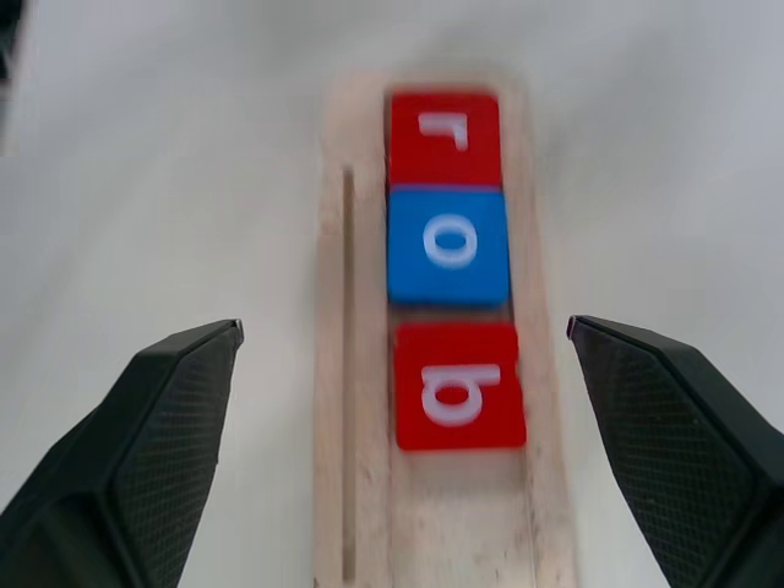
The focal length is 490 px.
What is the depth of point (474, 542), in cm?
11.5
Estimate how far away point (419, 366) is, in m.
0.12
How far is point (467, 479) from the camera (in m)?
0.12
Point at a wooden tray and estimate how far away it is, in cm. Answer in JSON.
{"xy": [463, 520], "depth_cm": 11.6}
